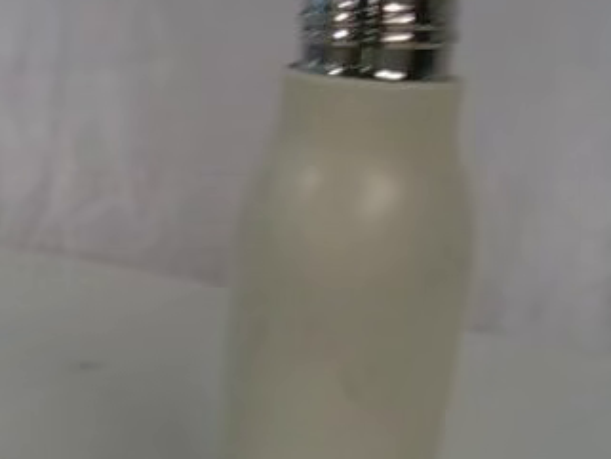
When the spot at (303,248) and the spot at (136,183) are compared by camera distance, the farther is the spot at (136,183).
Depth-wise, of the spot at (252,56) and the spot at (413,145), the nearer is the spot at (413,145).
The photo places the spot at (166,141) at a depth of 0.637 metres.
